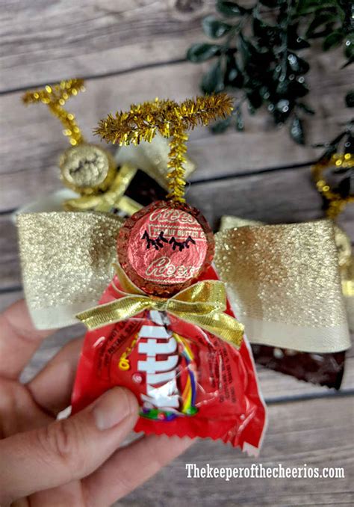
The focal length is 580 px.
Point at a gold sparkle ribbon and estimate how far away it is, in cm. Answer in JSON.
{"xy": [243, 261], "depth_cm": 20.5}
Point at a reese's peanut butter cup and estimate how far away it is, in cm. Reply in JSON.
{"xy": [165, 247], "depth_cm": 17.3}
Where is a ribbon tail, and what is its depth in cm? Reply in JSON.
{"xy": [113, 312], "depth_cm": 19.2}
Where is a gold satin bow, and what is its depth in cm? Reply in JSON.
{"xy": [181, 306], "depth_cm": 18.6}
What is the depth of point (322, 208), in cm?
23.6
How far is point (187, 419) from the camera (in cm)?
21.3
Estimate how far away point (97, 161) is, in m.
0.21
